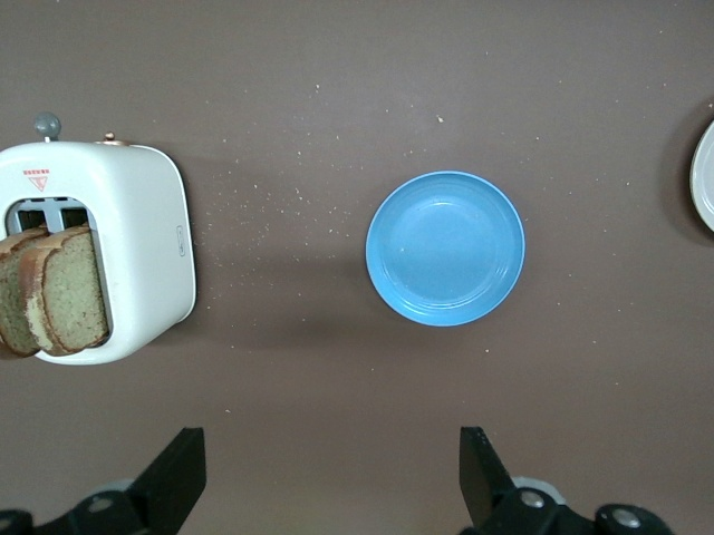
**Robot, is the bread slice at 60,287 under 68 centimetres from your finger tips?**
Yes

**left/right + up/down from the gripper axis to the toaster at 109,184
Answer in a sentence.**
To line the gripper up with the toaster at 109,184 in its own frame, it should move 22.6 centimetres to the left and 12.4 centimetres up.

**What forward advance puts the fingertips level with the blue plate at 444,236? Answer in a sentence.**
The fingertips would come level with the blue plate at 444,236 after a forward move of 39.8 centimetres.

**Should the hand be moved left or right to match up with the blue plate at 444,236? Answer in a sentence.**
The blue plate at 444,236 is positioned to the gripper's right.

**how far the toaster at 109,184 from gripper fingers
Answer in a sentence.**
The distance separating the toaster at 109,184 from the fingertips is 35.9 centimetres.

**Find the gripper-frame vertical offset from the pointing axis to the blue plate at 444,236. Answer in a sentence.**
The up/down move of the end effector in its own frame that lines it up with the blue plate at 444,236 is 7.3 centimetres up.

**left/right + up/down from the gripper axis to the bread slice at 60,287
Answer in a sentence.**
To center the bread slice at 60,287 on the tool axis, the gripper moves 24.8 centimetres to the left and 3.2 centimetres up.

